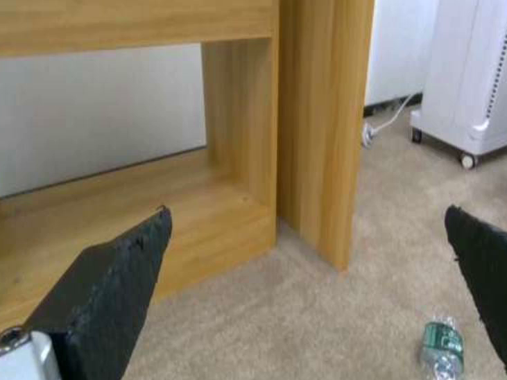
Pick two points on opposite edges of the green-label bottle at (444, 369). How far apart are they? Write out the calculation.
Real size ~ 6.1 cm
Edges: (424, 369), (462, 369)
Apparent size = 462 - 424 = 38 px
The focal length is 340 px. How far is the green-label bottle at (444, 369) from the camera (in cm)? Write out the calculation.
Depth = focal length * real size / apparent size = 340 * 6.1 / 38 = 54.6 cm
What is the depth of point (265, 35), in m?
0.673
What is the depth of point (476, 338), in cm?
65.5
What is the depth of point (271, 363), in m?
0.607
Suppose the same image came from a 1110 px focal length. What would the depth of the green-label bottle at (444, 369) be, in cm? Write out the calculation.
Depth = focal length * real size / apparent size = 1110 * 6.1 / 38 = 178.2 cm
